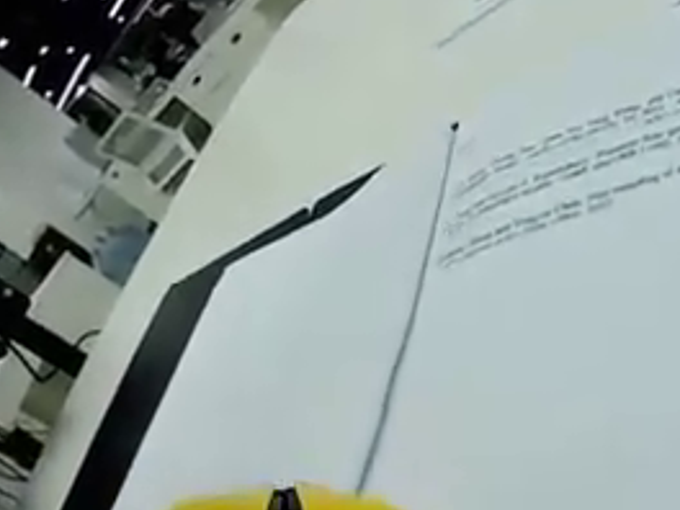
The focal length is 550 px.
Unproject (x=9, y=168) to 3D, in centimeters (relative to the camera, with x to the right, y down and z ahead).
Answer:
(-259.3, -69.4, 369.5)

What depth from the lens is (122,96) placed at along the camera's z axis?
4.70 m

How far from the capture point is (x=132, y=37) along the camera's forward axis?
4564mm

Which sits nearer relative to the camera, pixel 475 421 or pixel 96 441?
pixel 475 421

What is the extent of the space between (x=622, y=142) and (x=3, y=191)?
174.09 inches

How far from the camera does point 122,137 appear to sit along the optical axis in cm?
303.5

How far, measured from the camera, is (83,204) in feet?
12.87

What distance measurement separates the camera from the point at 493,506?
108 mm

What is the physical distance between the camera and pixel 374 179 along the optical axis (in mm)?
267

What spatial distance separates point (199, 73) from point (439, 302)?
270.3cm

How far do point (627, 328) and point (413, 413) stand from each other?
0.209ft

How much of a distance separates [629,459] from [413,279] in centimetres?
10.7

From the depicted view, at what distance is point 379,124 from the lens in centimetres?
31.1

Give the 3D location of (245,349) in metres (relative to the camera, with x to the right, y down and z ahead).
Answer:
(-0.045, 0.046, 0.261)

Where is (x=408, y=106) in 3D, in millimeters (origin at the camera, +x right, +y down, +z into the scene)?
(39, -83, 297)

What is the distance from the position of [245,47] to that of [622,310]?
254.7 centimetres

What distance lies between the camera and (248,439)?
20.8 centimetres

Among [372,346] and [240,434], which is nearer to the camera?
[372,346]

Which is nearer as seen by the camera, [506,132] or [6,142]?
[506,132]

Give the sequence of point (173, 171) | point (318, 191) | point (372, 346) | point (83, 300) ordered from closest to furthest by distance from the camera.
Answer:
point (372, 346)
point (318, 191)
point (83, 300)
point (173, 171)

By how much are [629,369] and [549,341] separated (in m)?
0.03

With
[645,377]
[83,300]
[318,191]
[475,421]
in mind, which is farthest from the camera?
[83,300]

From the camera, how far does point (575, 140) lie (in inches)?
6.22
